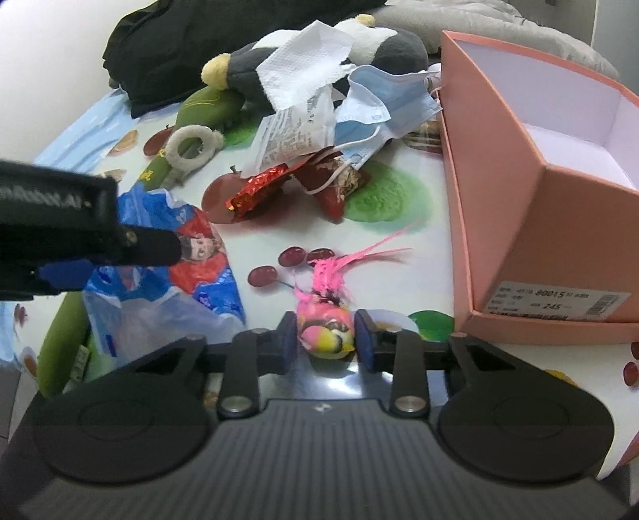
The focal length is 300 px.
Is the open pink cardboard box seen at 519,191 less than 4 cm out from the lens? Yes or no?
No.
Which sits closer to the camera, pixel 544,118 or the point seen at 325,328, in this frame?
The point seen at 325,328.
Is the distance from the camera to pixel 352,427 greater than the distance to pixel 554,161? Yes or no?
No.
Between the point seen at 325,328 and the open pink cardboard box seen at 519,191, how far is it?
10.1 cm.
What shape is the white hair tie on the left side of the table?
It is a ring with a hole in the middle.
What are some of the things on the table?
A face mask, crumpled tissue, wrappers, a hair tie and a box
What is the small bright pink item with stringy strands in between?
The two gripper jaws
